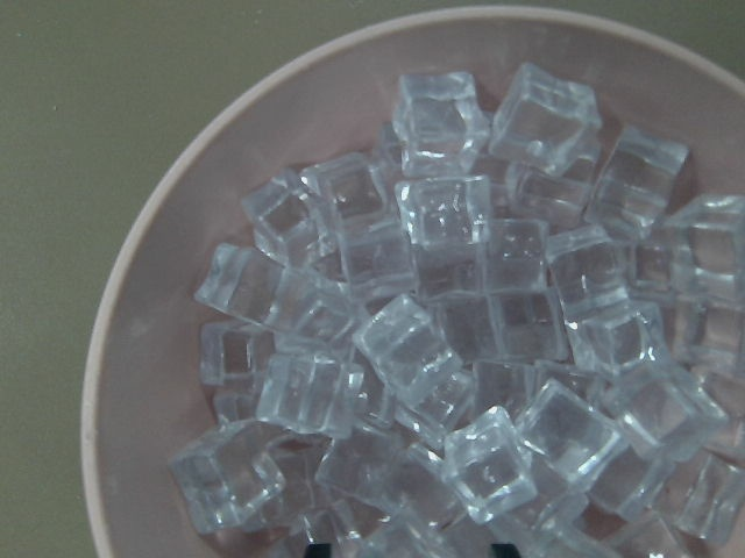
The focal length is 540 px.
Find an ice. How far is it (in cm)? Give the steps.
Location: (440, 124)
Endpoints: (438, 74), (443, 174)
Apparent span = √((443 − 438)² + (174 − 74)²) = 100 px
Real span ≈ 2.9 cm
Depth = focal length × real span / apparent span = 540 × 2.9 / 100 = 15.7 cm
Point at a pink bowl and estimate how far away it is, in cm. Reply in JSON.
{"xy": [321, 107], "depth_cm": 15.3}
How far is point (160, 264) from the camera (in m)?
0.142
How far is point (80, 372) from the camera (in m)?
0.225
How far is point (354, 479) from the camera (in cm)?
16.4
